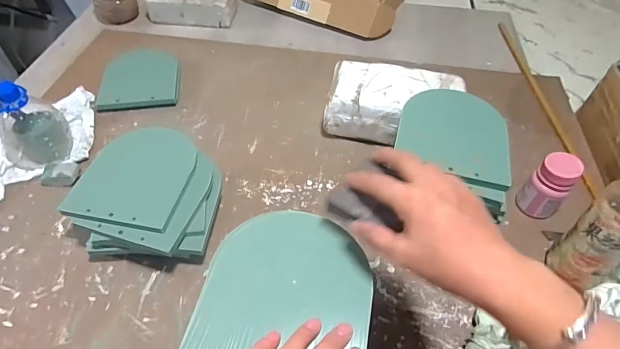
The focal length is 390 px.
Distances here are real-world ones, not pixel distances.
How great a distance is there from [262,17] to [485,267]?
0.92m

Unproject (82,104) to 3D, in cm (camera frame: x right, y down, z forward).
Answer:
(-44.6, -13.7, 76.0)

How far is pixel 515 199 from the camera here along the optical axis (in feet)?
2.14

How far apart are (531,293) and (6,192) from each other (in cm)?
75.6

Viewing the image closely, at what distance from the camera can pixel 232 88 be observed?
0.81m

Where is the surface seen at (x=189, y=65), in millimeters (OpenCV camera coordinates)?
(-268, -241, 859)

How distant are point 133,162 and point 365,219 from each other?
0.39m

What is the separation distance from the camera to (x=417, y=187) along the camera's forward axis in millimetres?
304

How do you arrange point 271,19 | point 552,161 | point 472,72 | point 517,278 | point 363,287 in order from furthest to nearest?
point 271,19 > point 472,72 > point 552,161 > point 363,287 > point 517,278

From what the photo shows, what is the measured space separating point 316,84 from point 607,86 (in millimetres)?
566

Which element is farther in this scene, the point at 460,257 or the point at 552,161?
the point at 552,161

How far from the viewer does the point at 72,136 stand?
71.7 cm

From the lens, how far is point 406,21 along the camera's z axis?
3.391 ft

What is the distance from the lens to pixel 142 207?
0.53 m

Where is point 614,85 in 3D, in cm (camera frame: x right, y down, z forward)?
(57.1, -16.7, 72.8)

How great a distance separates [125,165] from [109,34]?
546 millimetres

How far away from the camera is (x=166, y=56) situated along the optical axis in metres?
0.83

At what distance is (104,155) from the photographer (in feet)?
1.87

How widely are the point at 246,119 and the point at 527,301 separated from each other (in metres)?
0.61

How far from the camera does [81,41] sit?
97.1 centimetres

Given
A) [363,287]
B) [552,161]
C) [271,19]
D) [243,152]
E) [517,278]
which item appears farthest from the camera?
[271,19]

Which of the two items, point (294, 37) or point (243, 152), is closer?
point (243, 152)

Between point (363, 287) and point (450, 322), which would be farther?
point (450, 322)
